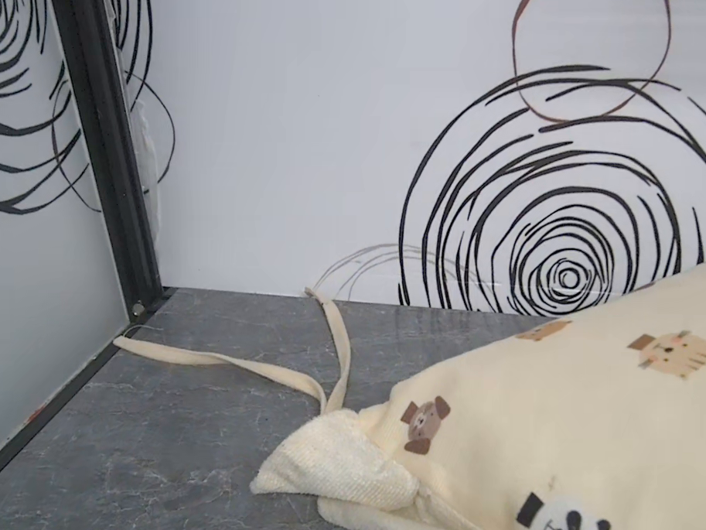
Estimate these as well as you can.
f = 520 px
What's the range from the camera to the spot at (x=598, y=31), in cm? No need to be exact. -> ~42 centimetres.
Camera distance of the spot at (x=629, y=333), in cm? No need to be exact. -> ~25 centimetres.
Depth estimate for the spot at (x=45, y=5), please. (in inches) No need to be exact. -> ~17 inches.
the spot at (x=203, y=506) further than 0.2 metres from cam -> Yes.
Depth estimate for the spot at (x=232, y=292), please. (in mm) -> ~546 millimetres.
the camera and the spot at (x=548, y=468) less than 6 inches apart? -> No.
